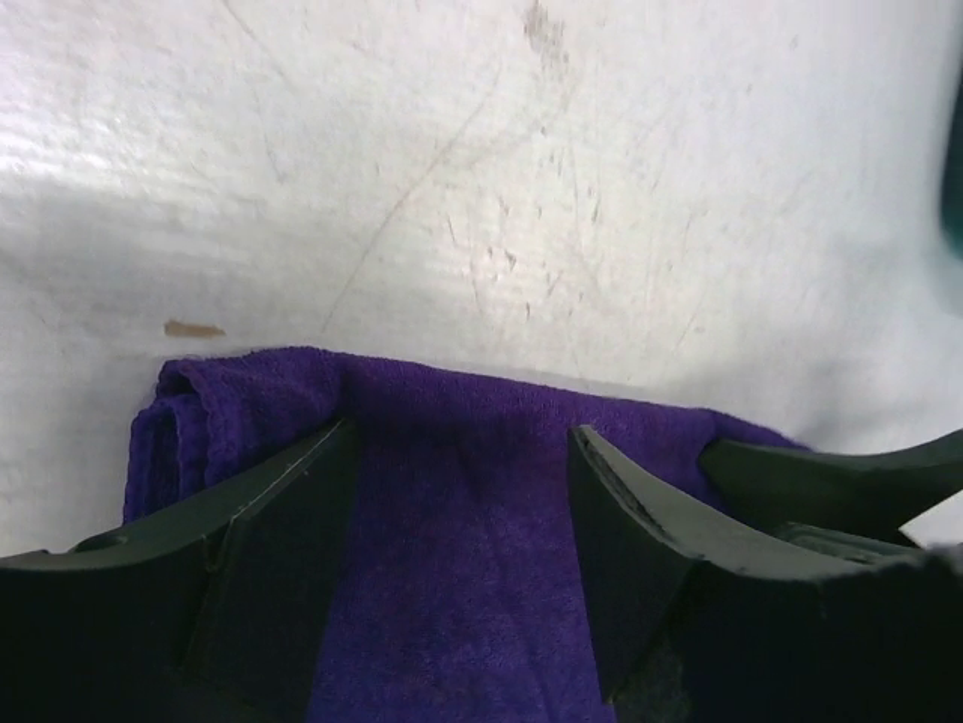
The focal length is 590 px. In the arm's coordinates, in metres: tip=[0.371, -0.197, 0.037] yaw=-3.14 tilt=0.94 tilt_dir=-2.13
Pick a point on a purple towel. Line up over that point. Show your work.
Purple towel: at (456, 624)
Where the gripper would land: (427, 425)
Offset right in the picture ≈ 0.012 m
Offset up in the picture ≈ -0.064 m
Picture right, in the arm's axes = (cos(yaw), sin(yaw)) = (cos(-3.14), sin(-3.14)) = (-1.000, -0.002)
Picture up, in the arm's axes = (-sin(yaw), cos(yaw)) = (0.002, -1.000)
Move = offset right × picture right + offset up × picture up = 0.012 × (-1.000, -0.002) + (-0.064) × (0.002, -1.000) = (-0.012, 0.064) m
Target = tip + move = (0.371, -0.197) + (-0.012, 0.064) = (0.359, -0.133) m
Distance to move = √((-0.012)² + 0.064²) = 0.065 m
Lined up before the move (within 0.02 m)? 0.065 ≥ 0.02, so no
